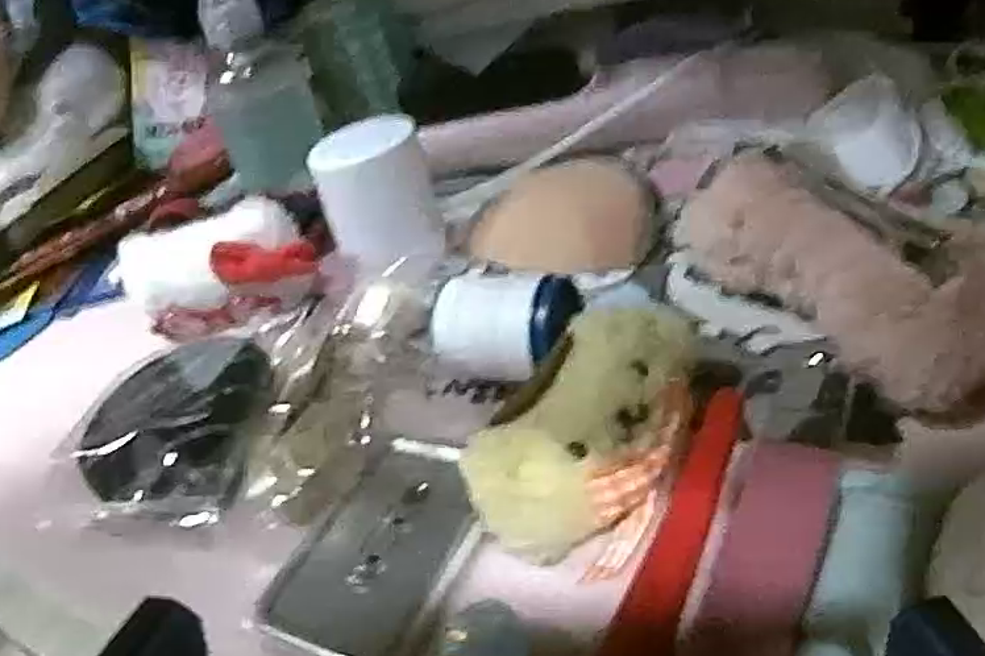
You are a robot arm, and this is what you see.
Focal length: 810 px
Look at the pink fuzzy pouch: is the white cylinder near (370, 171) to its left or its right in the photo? left
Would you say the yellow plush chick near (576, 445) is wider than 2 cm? yes
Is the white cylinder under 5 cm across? yes
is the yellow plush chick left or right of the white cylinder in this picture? right
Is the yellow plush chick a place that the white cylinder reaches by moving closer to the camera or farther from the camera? closer
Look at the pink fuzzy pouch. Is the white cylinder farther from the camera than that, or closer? farther
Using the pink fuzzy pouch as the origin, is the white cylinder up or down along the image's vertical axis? up
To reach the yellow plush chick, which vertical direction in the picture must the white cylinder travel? down
